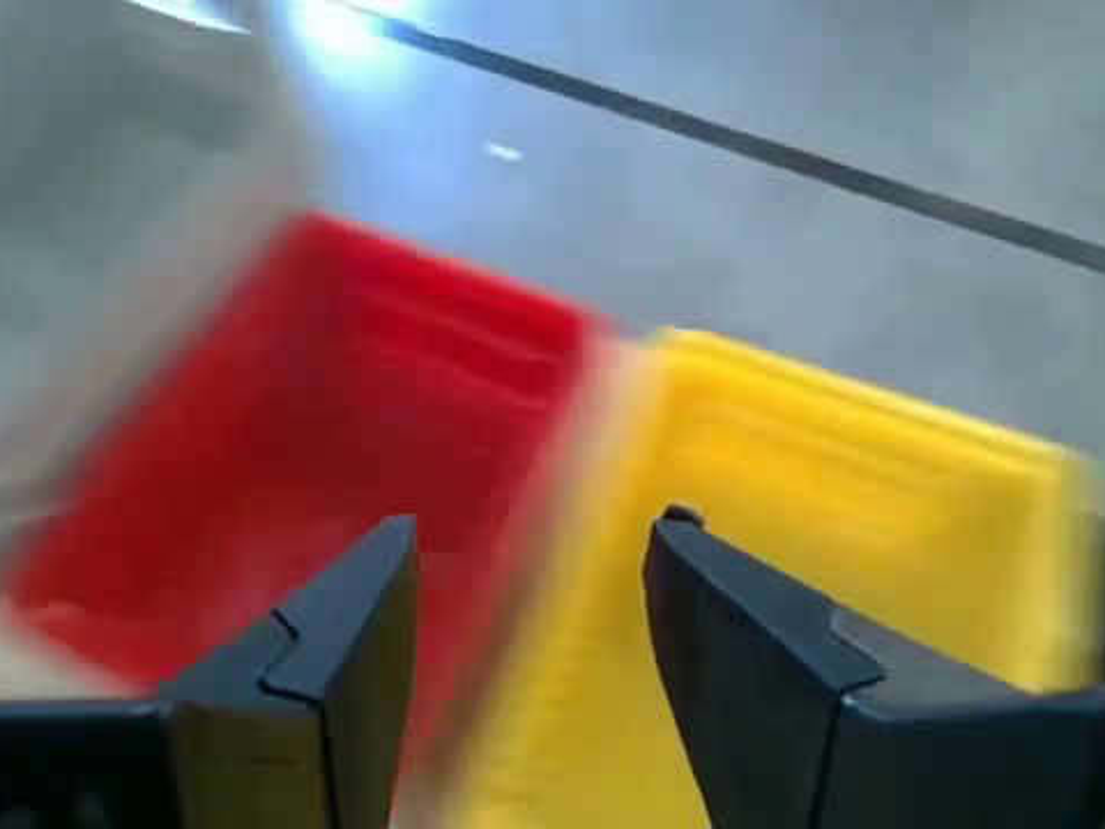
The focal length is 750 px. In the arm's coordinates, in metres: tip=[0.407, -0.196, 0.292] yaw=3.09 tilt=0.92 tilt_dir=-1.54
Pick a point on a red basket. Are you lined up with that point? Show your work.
Red basket: pixel (357, 404)
Going straight down, the gripper lands at: (546, 685)
Error right in the image ≈ -0.069 m
Error up in the image ≈ 0.118 m
Image right, in the arm's axes = (cos(yaw), sin(yaw)) = (cos(3.09), sin(3.09)) = (-0.999, 0.052)
Image up, in the arm's axes = (-sin(yaw), cos(yaw)) = (-0.052, -0.999)
Move = error right × image right + error up × image up = -0.069 × (-0.999, 0.052) + 0.118 × (-0.052, -0.999) = (0.063, -0.121) m
Target = tip + move = (0.407, -0.196) + (0.063, -0.121) = (0.470, -0.317) m
Length of the move = √(0.063² + (-0.121)²) = 0.136 m
Lined up (within 0.02 m)? 0.136 ≥ 0.02, so no
